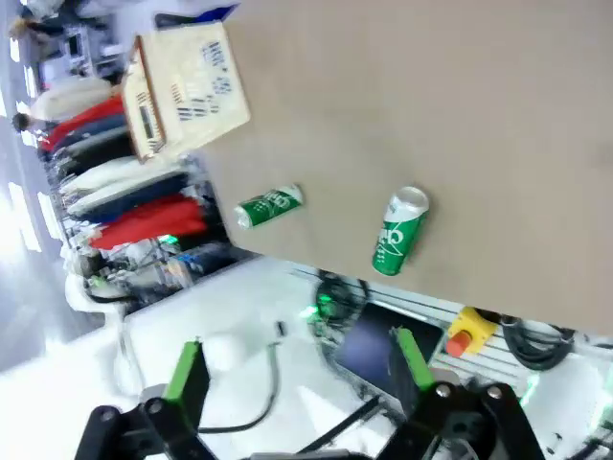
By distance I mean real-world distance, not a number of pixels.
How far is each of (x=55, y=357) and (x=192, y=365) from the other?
2054 mm

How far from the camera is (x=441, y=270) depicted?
469 mm

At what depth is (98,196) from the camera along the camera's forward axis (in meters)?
1.699

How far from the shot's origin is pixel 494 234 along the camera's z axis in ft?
1.234

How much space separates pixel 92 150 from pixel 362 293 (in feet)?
5.790

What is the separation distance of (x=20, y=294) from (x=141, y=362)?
2837 mm

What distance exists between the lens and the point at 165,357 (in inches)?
70.82

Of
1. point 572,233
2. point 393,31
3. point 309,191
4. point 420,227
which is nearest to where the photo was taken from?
point 572,233

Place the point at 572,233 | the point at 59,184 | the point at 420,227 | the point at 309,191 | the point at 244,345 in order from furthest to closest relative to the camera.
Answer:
the point at 59,184, the point at 244,345, the point at 309,191, the point at 420,227, the point at 572,233

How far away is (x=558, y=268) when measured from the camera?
31.4 cm

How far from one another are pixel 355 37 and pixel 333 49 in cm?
5.0

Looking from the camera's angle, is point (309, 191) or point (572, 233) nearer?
point (572, 233)

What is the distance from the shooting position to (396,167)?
0.468m

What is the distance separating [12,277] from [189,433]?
4.665m

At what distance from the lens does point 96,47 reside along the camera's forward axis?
4.333 metres

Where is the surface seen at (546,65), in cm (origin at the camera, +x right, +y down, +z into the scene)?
(23.7, -16.9, 24.9)

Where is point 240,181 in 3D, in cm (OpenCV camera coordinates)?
(-17.4, -14.7, 89.3)

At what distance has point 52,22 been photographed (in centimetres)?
237.3

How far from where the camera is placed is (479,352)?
24.41 inches

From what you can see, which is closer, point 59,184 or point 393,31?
point 393,31

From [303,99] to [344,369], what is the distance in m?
0.614

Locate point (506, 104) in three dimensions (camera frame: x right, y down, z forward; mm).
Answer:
(213, -141, 304)
